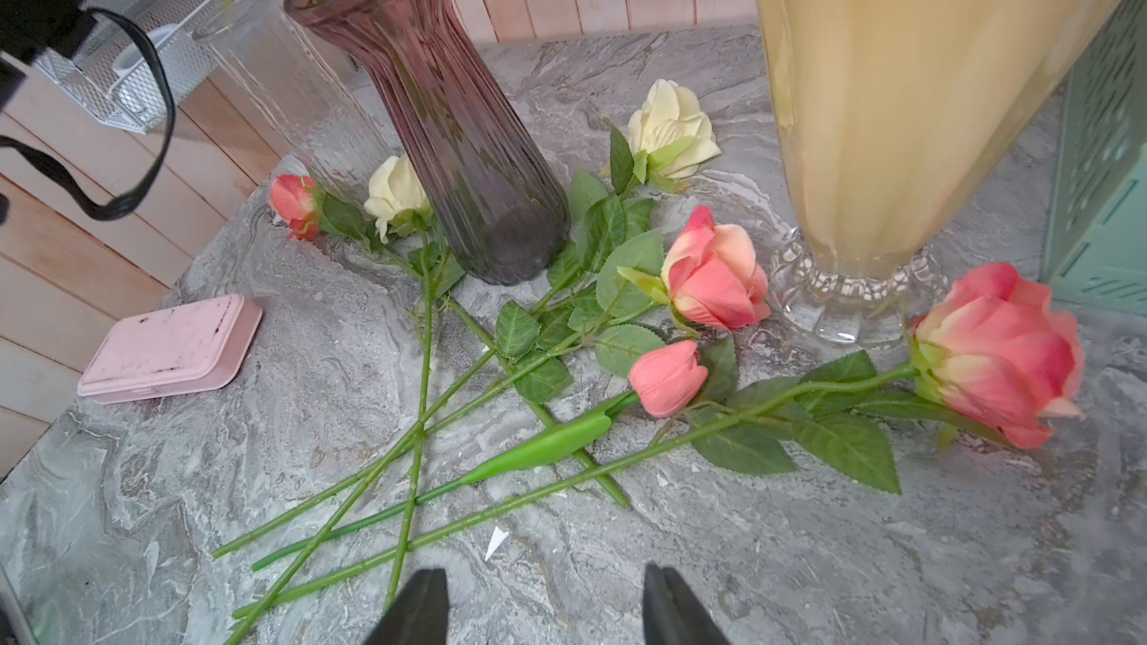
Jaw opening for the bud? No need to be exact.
around 41 mm
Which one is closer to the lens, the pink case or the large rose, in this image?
the large rose
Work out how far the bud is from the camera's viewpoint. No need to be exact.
around 272 mm
